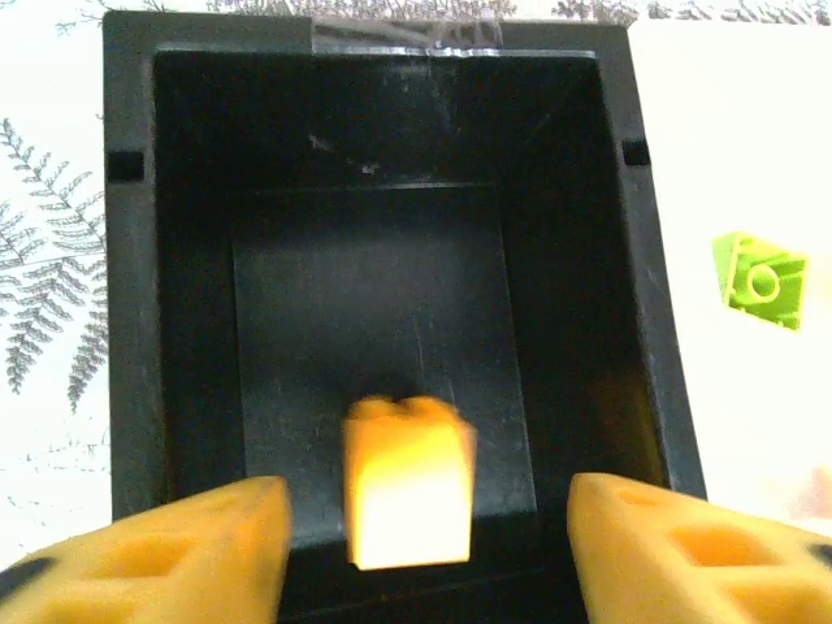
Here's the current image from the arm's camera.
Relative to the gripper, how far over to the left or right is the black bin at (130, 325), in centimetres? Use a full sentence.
The arm's lateral step to align the jaws with the black bin at (130, 325) is 5.7 centimeters to the left.
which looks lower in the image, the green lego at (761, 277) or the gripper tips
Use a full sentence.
The gripper tips are lower in the image.
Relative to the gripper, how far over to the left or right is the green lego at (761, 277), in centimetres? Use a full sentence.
The arm's lateral step to align the jaws with the green lego at (761, 277) is 12.6 centimeters to the right.
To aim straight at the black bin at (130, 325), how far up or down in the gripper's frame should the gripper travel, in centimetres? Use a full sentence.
The TCP, moving up or down in the tool frame to center on the black bin at (130, 325), needs to go 2.8 centimeters up.
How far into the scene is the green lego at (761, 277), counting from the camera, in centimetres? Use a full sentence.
The estimated depth of the green lego at (761, 277) from the camera is 18.8 centimeters.
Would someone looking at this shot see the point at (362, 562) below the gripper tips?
Yes.
